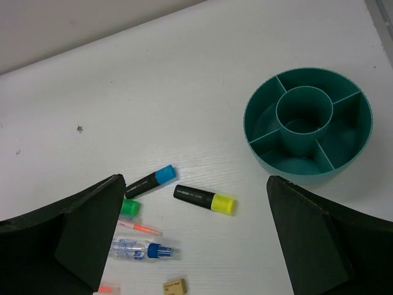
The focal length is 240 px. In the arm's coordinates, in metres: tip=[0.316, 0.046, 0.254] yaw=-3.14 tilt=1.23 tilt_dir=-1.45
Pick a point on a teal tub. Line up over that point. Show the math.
Teal tub: at (289, 162)
Spot straight below the gripper: (251, 213)
Gap right in the picture ≈ 0.063 m
Gap up in the picture ≈ 0.067 m
Picture right, in the arm's axes = (cos(yaw), sin(yaw)) = (cos(-3.14), sin(-3.14)) = (-1.000, -0.002)
Picture up, in the arm's axes = (-sin(yaw), cos(yaw)) = (0.002, -1.000)
Move = gap right · picture right + gap up · picture up = 0.063 · (-1.000, -0.002) + 0.067 · (0.002, -1.000) = (-0.063, -0.067) m
Target = tip + move = (0.316, 0.046) + (-0.063, -0.067) = (0.253, -0.021) m
Distance to move = √((-0.063)² + (-0.067)²) = 0.092 m
Lined up to begin with (within 0.02 m)? 0.092 ≥ 0.02, so no
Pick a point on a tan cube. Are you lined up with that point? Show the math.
Tan cube: at (175, 286)
Spot straight below the gripper: (251, 213)
Gap right in the picture ≈ -0.121 m
Gap up in the picture ≈ -0.105 m
Picture right, in the arm's axes = (cos(yaw), sin(yaw)) = (cos(-3.14), sin(-3.14)) = (-1.000, -0.002)
Picture up, in the arm's axes = (-sin(yaw), cos(yaw)) = (0.002, -1.000)
Move = gap right · picture right + gap up · picture up = -0.121 · (-1.000, -0.002) + (-0.105) · (0.002, -1.000) = (0.121, 0.105) m
Target = tip + move = (0.316, 0.046) + (0.121, 0.105) = (0.437, 0.151) m
Distance to move = √(0.121² + 0.105²) = 0.160 m
Lined up (within 0.02 m)? 0.160 ≥ 0.02, so no
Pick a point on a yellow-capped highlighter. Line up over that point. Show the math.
Yellow-capped highlighter: at (204, 199)
Spot straight below the gripper: (251, 213)
Gap right in the picture ≈ -0.071 m
Gap up in the picture ≈ 0.024 m
Picture right, in the arm's axes = (cos(yaw), sin(yaw)) = (cos(-3.14), sin(-3.14)) = (-1.000, -0.002)
Picture up, in the arm's axes = (-sin(yaw), cos(yaw)) = (0.002, -1.000)
Move = gap right · picture right + gap up · picture up = -0.071 · (-1.000, -0.002) + 0.024 · (0.002, -1.000) = (0.071, -0.024) m
Target = tip + move = (0.316, 0.046) + (0.071, -0.024) = (0.387, 0.022) m
Distance to move = √(0.071² + (-0.024)²) = 0.075 m
Lined up to begin with (within 0.02 m)? 0.075 ≥ 0.02, so no
